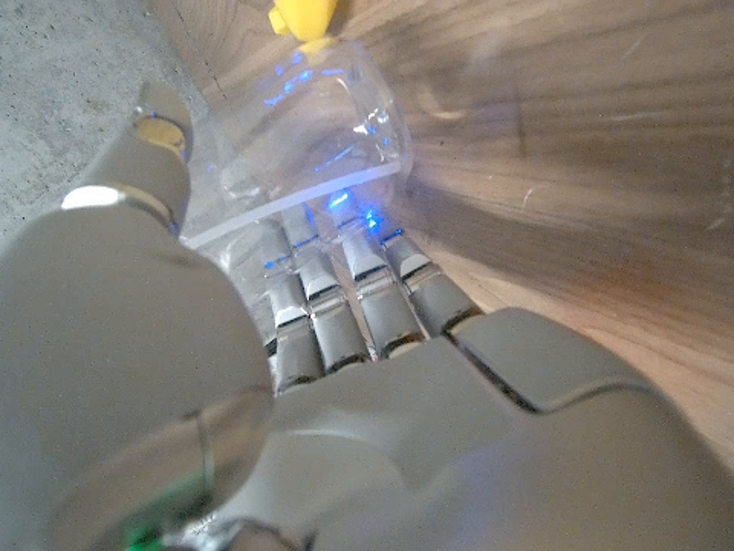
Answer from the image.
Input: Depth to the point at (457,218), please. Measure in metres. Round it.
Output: 0.20 metres
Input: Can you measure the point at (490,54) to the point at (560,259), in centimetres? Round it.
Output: 8 centimetres
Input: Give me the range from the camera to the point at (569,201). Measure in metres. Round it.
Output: 0.13 metres
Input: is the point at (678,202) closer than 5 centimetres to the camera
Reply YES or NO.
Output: NO
